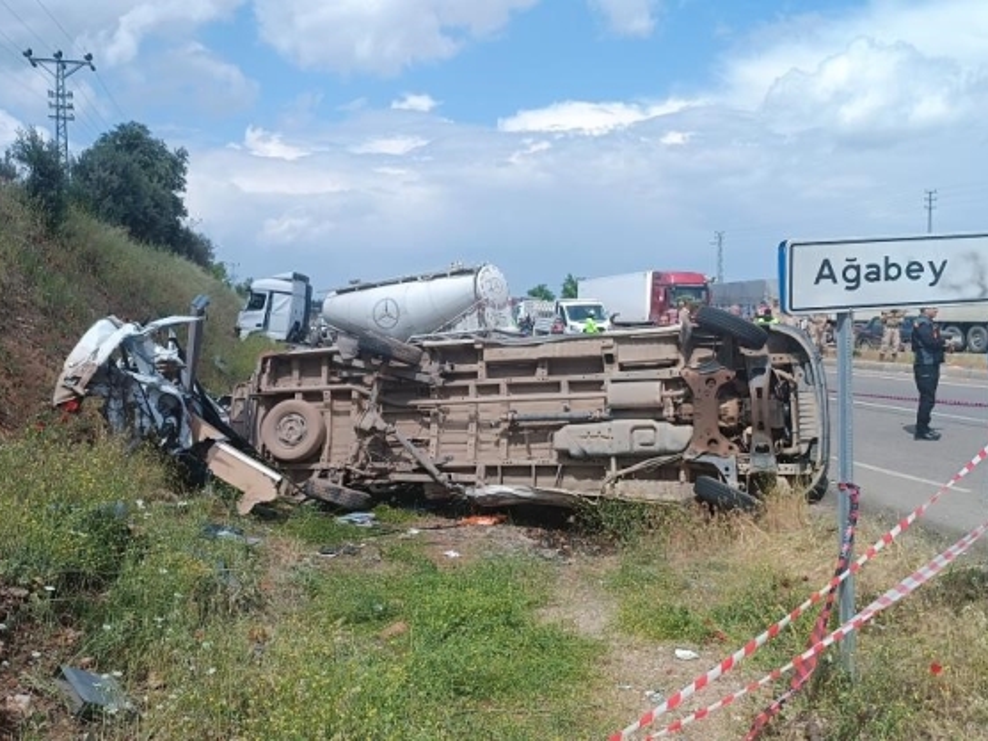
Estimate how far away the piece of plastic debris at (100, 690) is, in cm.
423.4
